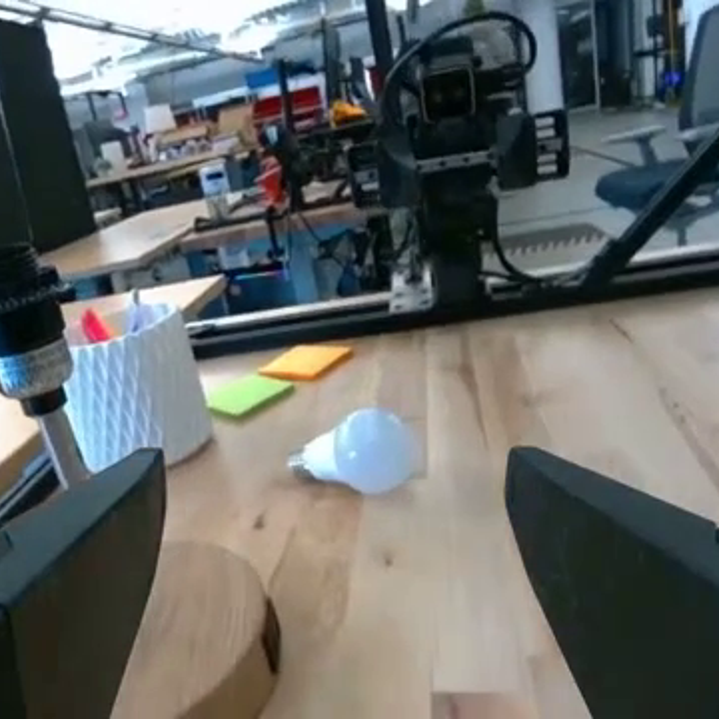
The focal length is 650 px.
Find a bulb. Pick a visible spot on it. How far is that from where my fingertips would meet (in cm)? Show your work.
Where the fingertips would meet: at (345, 478), depth ≈ 11.0 cm
Bulb: at (364, 456), depth ≈ 44.6 cm
Forward = object depth - fingertip depth = 44.6 - 11.0 = 33.6 cm
Right of the fingertips ≈ 4.4 cm
Down from the fingertips ≈ 4.4 cm
Total distance = √(forward² + right² + down²) = √(33.6² + 4.4² + 4.4²) = 34.2 cm
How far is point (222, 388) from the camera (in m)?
0.686
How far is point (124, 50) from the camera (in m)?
5.225
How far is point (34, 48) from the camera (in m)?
3.032
